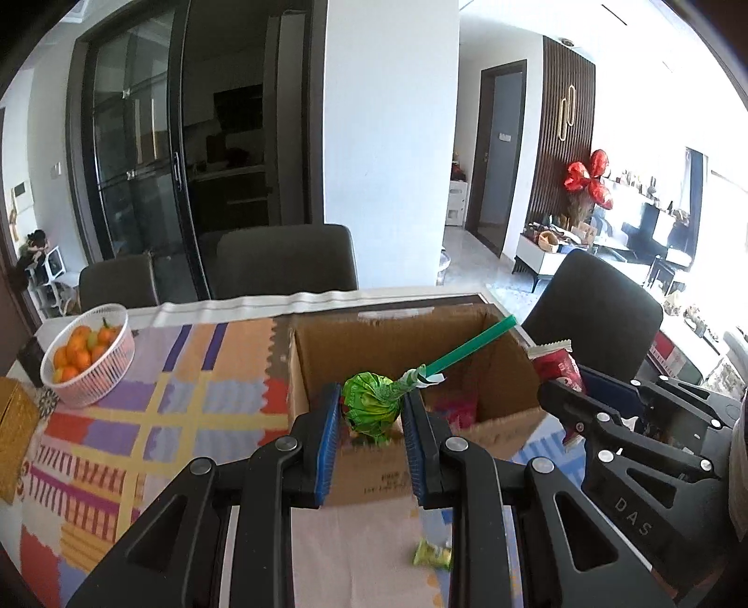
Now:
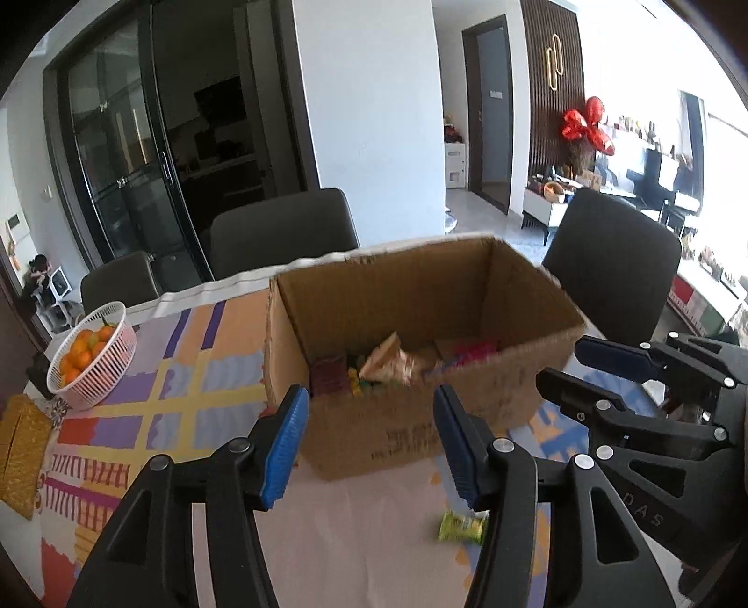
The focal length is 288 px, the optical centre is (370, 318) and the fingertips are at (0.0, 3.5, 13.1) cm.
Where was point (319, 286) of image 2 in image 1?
[330, 338]
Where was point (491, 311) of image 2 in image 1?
[475, 373]
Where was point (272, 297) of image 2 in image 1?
[291, 347]
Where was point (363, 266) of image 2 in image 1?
[372, 327]
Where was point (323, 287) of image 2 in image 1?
[333, 340]
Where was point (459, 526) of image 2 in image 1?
[432, 553]
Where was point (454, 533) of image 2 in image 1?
[427, 559]
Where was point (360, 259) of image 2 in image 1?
[370, 321]
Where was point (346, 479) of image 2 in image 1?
[336, 508]
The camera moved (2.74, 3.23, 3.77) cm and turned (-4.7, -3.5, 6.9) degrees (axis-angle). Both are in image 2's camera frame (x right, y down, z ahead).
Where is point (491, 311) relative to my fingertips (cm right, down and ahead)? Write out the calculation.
Match in image 1: (475, 373)
Lens distortion: too large to triangulate
Estimated depth ≈ 32.1 cm
Right of the camera ≈ 14.3 cm
Down from the camera ≈ -0.8 cm
From the fingertips = (right, down, depth) - fingertips = (14.3, -0.8, 32.1) - (0.0, 3.5, 13.1) = (14.3, -4.3, 19.0) cm
Between the fingers? no
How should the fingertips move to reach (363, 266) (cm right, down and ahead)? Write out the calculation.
Match in image 1: (372, 327)
Lens distortion: small
Corrected for the turn = (372, 327) rotated by (4.7, 3.5, -6.9) degrees = (389, 302)
Disparity in y = 302 - 266 = 36 px
Pixels from centre = 302 - 318 = -16 px
Depth = (focal length * move down - pixels from centre * move ahead) / disparity = (288 * 3.23 - (-16) * 3.77) / 36 = (930.24 - (-60.32)) / 36 = 990.56 / 36 = 27.5 cm
Right of the camera = (x - centre x) * depth / focal length = (363 - 370) * 27.5 / 288 = -0.7 cm
Down from the camera = (y - centre y) * depth / focal length = (266 - 318) * 27.5 / 288 = -5.0 cm
From the fingertips = (right, down, depth) - fingertips = (-0.7, -5.0, 27.5) - (0.0, 3.5, 13.1) = (-0.7, -8.5, 14.4) cm
Between the fingers? no
